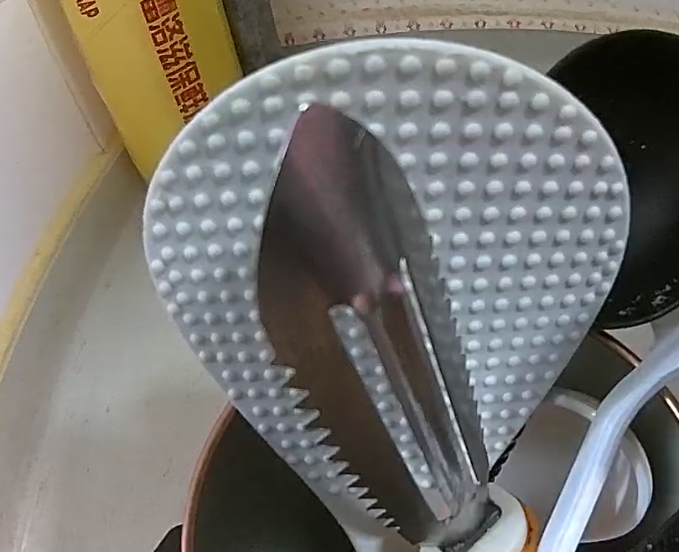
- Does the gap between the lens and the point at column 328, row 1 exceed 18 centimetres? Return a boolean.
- true
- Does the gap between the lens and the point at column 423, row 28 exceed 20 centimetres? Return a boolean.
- true
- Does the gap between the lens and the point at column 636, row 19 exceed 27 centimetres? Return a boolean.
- true
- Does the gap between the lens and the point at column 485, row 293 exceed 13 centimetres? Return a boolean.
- false
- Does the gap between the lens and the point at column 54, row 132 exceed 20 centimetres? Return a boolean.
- true
